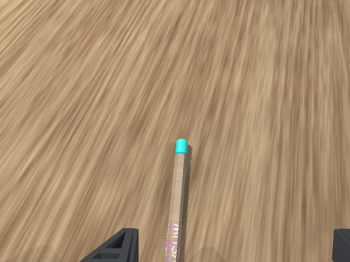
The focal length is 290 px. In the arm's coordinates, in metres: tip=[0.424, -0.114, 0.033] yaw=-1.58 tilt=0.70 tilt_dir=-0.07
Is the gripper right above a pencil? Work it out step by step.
Pencil: at (176, 206)
Where the gripper would land, going straight down: (215, 255)
Gap right in the picture ≈ -0.021 m
Gap up in the picture ≈ 0.023 m
Picture right, in the arm's axes = (cos(yaw), sin(yaw)) = (cos(-1.58), sin(-1.58)) = (-0.009, -1.000)
Picture up, in the arm's axes = (-sin(yaw), cos(yaw)) = (1.000, -0.009)
Move = gap right × picture right + gap up × picture up = -0.021 × (-0.009, -1.000) + 0.023 × (1.000, -0.009) = (0.023, 0.021) m
Target = tip + move = (0.424, -0.114) + (0.023, 0.021) = (0.447, -0.093) m
Length of the move = √(0.023² + 0.021²) = 0.031 m
Lined up (within 0.02 m)? 0.031 ≥ 0.02, so no
